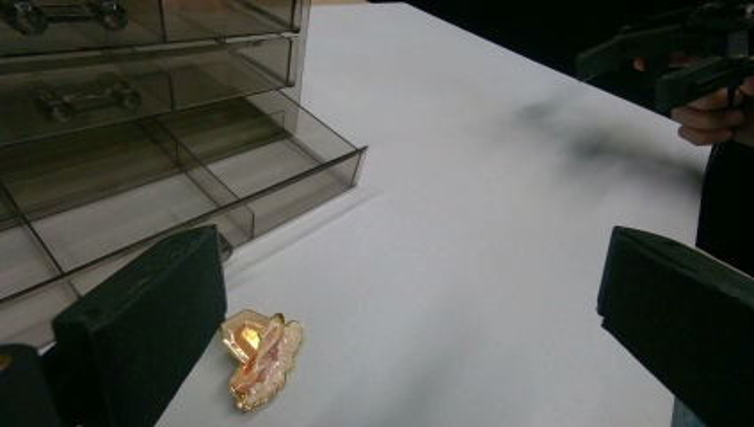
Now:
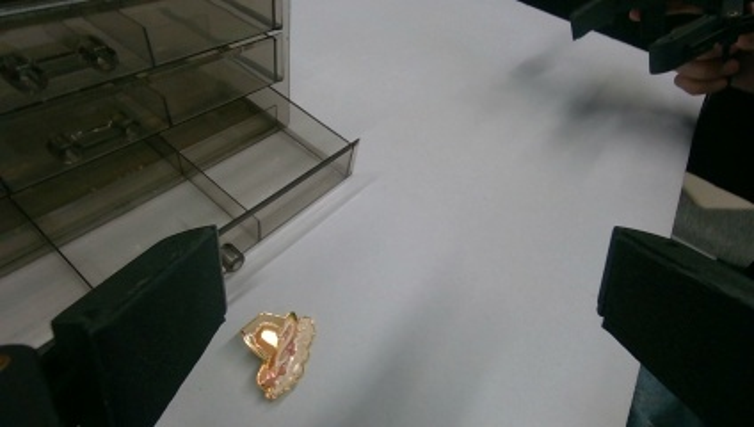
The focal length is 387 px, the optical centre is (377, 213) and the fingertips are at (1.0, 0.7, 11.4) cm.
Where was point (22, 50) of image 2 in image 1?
out of view
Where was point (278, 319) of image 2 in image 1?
[262, 318]
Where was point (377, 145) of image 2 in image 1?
[383, 161]
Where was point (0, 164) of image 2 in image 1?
out of view
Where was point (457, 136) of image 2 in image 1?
[464, 162]
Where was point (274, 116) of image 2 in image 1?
[280, 123]
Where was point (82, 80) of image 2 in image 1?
[85, 37]
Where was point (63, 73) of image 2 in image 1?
[64, 21]
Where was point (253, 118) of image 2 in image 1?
[259, 120]
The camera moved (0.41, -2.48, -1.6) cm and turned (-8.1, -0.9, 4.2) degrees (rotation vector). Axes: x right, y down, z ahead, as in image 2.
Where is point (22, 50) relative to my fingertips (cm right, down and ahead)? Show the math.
Same point in image 1: out of view, so can't triangulate
Depth ≈ 13.5 cm
Right of the camera = (x - centre x) · depth / focal length = (22 - 377) · 13.5 / 387 = -12.4 cm
Down from the camera = (y - centre y) · depth / focal length = (50 - 213) · 13.5 / 387 = -5.7 cm
From the fingertips = (right, down, depth) - fingertips = (-12.4, -5.7, 13.5) - (1.0, 0.7, 11.4) = (-13.4, -6.4, 2.1) cm
Between the fingers? no
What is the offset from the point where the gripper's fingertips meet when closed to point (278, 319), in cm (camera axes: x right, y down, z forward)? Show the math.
Same point in image 1: (262, 318)
Lens distortion: small
Without the rotation = (262, 318) rotated by (8.1, 0.9, -4.2) degrees = (278, 268)
Shift in y = 268 - 319 = -51 px
Pixels from centre = 268 - 213 = 55 px
Depth = (focal length · move down - pixels from centre · move ahead) / shift = (387 · (-2.48) - 55 · (-1.6)) / (-51) = (-959.76 - (-88)) / (-51) = -871.76 / (-51) = 17.1 cm
Right of the camera = (x - centre x) · depth / focal length = (278 - 377) · 17.1 / 387 = -4.4 cm
Down from the camera = (y - centre y) · depth / focal length = (319 - 213) · 17.1 / 387 = 4.7 cm
From the fingertips = (right, down, depth) - fingertips = (-4.4, 4.7, 17.1) - (1.0, 0.7, 11.4) = (-5.4, 4.0, 5.7) cm
Between the fingers? no
